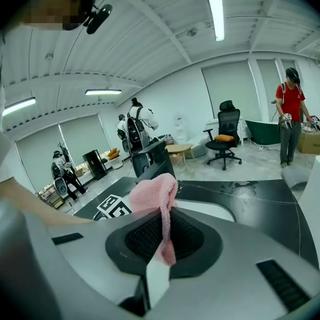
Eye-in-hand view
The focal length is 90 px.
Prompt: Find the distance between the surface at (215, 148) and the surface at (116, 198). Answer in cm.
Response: about 166.1 cm

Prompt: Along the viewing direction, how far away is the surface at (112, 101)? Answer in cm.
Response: about 367.6 cm

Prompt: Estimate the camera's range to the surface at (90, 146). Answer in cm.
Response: about 344.8 cm

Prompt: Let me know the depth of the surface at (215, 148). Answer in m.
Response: about 1.471 m

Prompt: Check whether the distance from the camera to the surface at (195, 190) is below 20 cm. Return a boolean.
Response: false

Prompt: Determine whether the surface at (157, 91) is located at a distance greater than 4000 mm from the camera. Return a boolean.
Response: false

